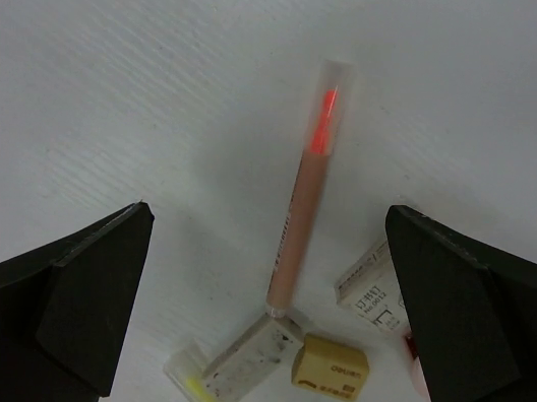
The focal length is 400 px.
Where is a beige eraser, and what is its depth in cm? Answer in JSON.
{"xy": [332, 369], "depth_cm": 18.6}
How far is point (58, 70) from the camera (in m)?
0.17
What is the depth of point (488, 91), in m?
0.16
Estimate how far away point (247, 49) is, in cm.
16.4
